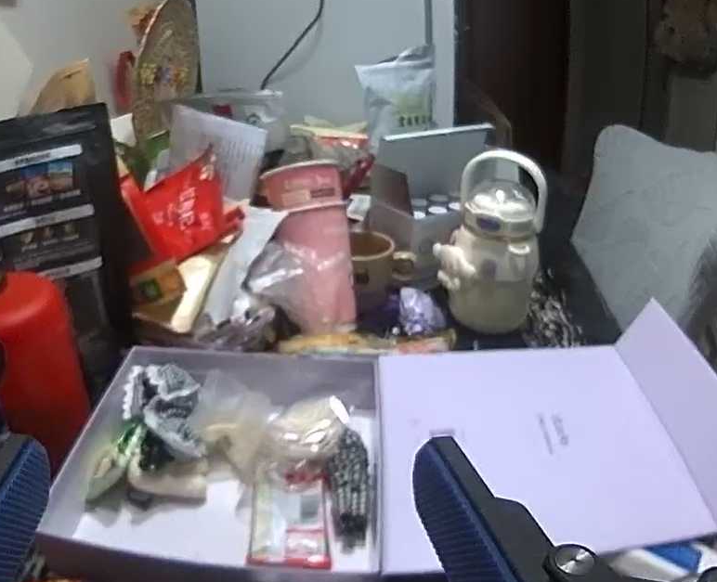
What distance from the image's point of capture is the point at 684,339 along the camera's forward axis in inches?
16.18

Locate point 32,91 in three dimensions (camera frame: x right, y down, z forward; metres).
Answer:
(-0.434, -0.278, 0.653)

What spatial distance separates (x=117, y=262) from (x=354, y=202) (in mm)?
424

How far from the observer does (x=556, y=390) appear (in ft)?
1.434

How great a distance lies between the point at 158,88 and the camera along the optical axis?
0.713 meters

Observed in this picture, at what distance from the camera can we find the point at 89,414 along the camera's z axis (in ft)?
1.443

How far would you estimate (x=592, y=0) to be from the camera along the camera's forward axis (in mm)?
3145

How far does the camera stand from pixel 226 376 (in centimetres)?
48.4

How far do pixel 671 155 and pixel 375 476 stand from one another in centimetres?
66.6

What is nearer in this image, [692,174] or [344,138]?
[692,174]

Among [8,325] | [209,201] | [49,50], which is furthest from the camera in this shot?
[49,50]

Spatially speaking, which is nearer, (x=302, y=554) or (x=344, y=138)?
(x=302, y=554)

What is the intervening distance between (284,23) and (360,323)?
664mm

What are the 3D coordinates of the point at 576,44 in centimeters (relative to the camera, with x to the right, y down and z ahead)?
(153.1, -160.1, 339.3)

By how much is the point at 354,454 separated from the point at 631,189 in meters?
0.632

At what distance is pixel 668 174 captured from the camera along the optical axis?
2.426ft

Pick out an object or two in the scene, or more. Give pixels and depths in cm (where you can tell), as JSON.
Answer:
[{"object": "checked strip", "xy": [351, 474], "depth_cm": 41.3}, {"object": "open lilac box", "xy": [151, 549]}]

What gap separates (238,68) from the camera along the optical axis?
3.470 ft
